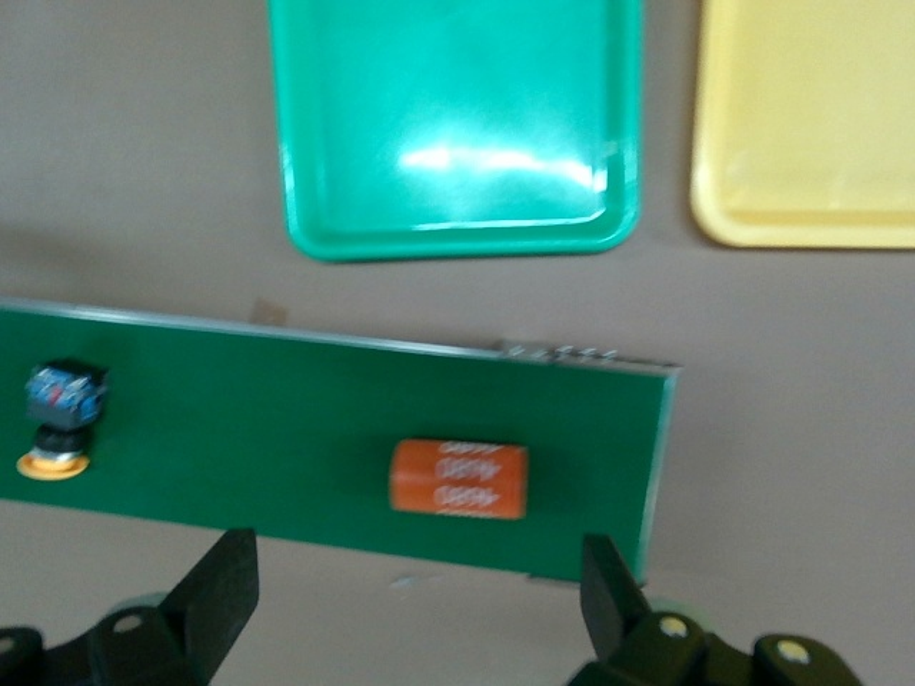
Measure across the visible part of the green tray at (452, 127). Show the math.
Actual span ≈ 25.1 cm
Edges: (279, 130), (638, 130)
Span in pixels = 638 - 279 = 359 px
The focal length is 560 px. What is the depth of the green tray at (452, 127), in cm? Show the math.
Distance = focal length * actual span / span in pixels = 560 * 25.1 / 359 = 39.2 cm
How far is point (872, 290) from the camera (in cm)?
39.0
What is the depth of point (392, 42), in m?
0.40
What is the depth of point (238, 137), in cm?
42.4
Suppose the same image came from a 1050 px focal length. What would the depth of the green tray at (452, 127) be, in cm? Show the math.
Distance = focal length * actual span / span in pixels = 1050 * 25.1 / 359 = 73.4 cm
